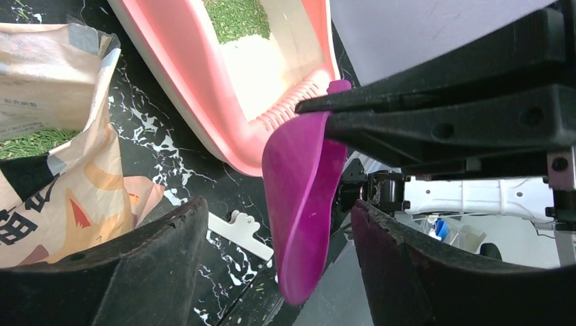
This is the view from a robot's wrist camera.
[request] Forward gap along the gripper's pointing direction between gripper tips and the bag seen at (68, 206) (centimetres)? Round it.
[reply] 2 cm
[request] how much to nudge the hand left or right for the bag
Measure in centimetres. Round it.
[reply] left: 14 cm
